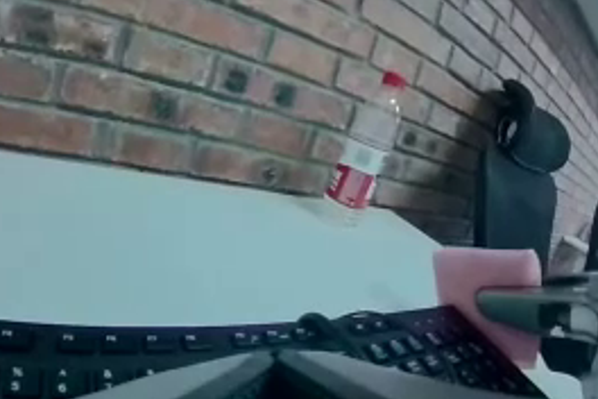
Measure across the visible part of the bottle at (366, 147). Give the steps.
Physical size: about 21.5 cm
Opposite edges: (340, 218), (396, 72)
Size in the image = sqrt((396 - 340)^2 + (218 - 72)^2) = 156 px
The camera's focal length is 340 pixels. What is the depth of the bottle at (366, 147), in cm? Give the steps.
Depth = focal length * physical size / size in the image = 340 * 21.5 / 156 = 46.9 cm
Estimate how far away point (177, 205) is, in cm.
38.1
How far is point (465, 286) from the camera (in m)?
0.278
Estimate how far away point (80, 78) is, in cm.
36.6
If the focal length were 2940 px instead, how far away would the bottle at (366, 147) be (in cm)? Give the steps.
Depth = focal length * physical size / size in the image = 2940 * 21.5 / 156 = 405.2 cm
